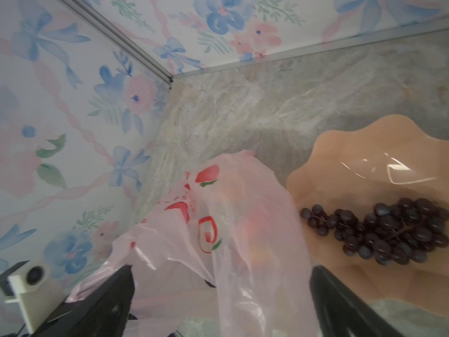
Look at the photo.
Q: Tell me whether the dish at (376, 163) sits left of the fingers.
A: nope
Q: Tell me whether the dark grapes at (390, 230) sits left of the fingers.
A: nope
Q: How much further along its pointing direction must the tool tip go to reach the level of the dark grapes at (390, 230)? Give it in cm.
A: 15 cm
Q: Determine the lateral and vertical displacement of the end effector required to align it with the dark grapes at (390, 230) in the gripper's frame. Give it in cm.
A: right by 24 cm, down by 11 cm
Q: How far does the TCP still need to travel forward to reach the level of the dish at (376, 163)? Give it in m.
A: 0.23 m
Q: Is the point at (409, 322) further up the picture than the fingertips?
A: nope
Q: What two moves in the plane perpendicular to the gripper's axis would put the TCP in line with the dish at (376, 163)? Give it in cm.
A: right by 26 cm, down by 5 cm
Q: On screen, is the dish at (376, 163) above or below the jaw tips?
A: above
